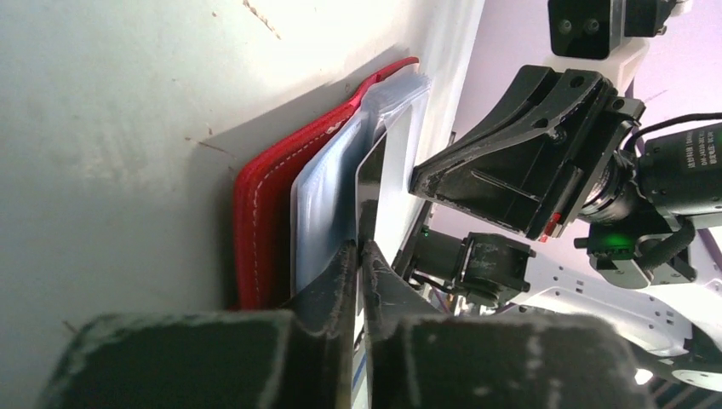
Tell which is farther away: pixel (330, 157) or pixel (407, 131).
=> pixel (407, 131)
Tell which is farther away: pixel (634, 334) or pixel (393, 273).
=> pixel (634, 334)
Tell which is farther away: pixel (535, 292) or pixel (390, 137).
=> pixel (535, 292)
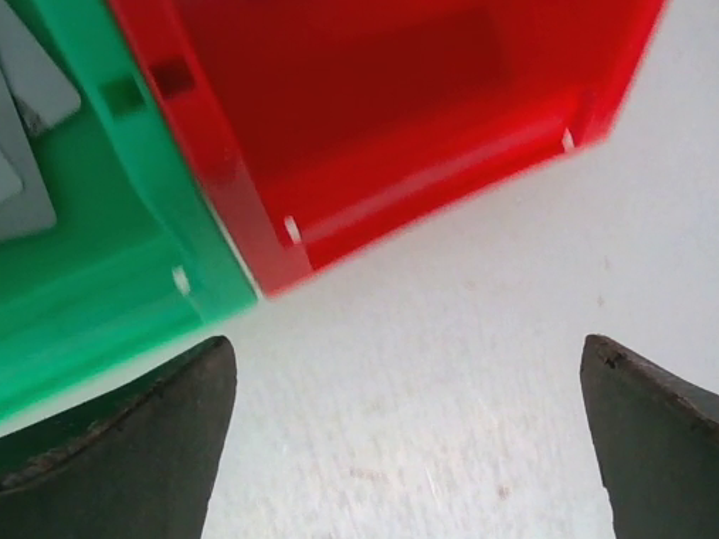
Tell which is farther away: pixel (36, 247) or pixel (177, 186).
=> pixel (36, 247)
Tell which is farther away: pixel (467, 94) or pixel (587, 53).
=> pixel (467, 94)
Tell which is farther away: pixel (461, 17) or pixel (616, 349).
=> pixel (461, 17)
